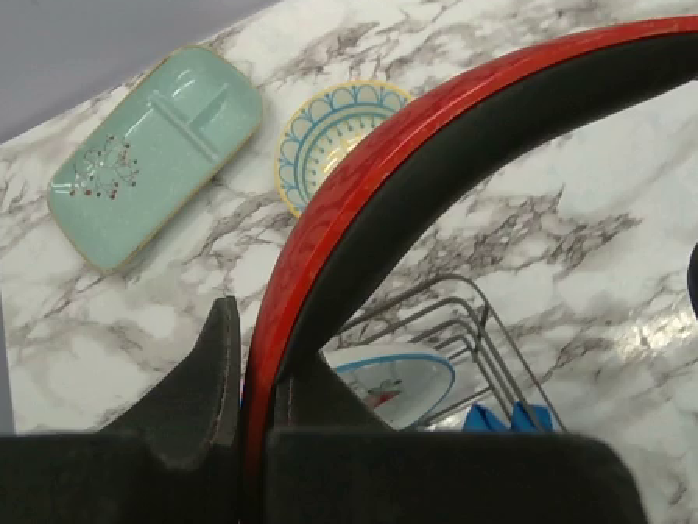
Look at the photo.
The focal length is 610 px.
Of the two, the mint tray at (156, 152) and the black-lined red headband at (455, 122), the one nearest the camera is the black-lined red headband.
The black-lined red headband at (455, 122) lies at a distance from the mint tray at (156, 152) of about 513 mm.
Of the surface at (229, 262) and the plate at (401, 376), the more distant from the viewpoint is the surface at (229, 262).
Of the pair the surface at (398, 194) and the small patterned bowl at (338, 134), the one farther out is the small patterned bowl at (338, 134).
The plate at (401, 376) and the small patterned bowl at (338, 134) are 226 mm apart.
Seen from the camera, the surface at (209, 95) lies further off than the surface at (536, 325) by about 111 mm.
Looking through the camera, the surface at (318, 230) is about 99 mm away.
